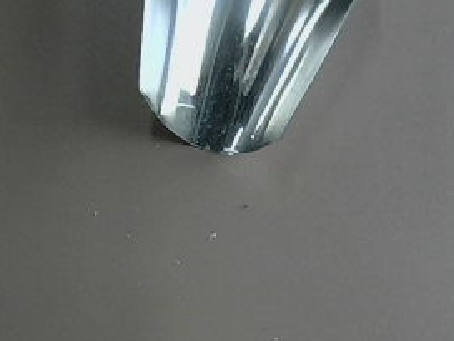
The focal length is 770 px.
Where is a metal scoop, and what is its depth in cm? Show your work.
Location: (250, 9)
Opposite edges: (141, 9), (344, 21)
Span in the image = √((344 - 141)² + (21 - 9)²) = 203 px
True span ≈ 8.8 cm
Depth = focal length × true span / span in the image = 770 × 8.8 / 203 = 33.4 cm
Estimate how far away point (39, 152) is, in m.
0.363
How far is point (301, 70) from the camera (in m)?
0.338
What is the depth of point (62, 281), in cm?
36.3
